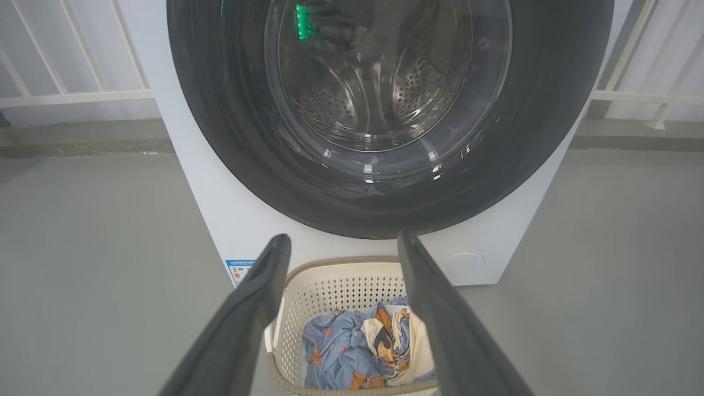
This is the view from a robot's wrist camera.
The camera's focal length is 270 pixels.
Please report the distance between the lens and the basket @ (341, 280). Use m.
0.536 meters.
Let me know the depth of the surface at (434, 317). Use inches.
2.9 inches.
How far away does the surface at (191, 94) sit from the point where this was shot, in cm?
31.6 centimeters.
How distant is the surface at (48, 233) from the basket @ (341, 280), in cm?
87.1 centimeters.
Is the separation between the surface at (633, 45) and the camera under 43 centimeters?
Nope.
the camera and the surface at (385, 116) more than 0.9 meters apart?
Nope.
